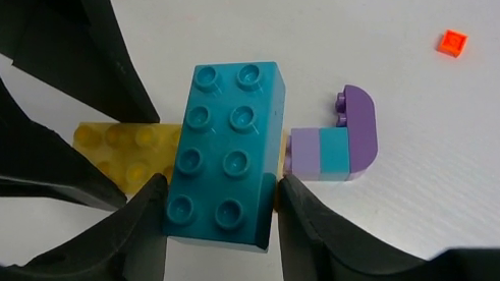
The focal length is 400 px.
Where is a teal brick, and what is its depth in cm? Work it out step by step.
Position in the image: (336, 160)
Edges: (320, 154), (348, 154)
Size in the image = 348 - 320 = 28 px
Physical size ~ 1.9 cm
Distance from the camera = focal length * physical size / size in the image = 400 * 1.9 / 28 = 27.1 cm
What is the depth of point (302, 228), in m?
0.097
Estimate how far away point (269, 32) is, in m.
0.339
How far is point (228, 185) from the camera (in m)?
0.127
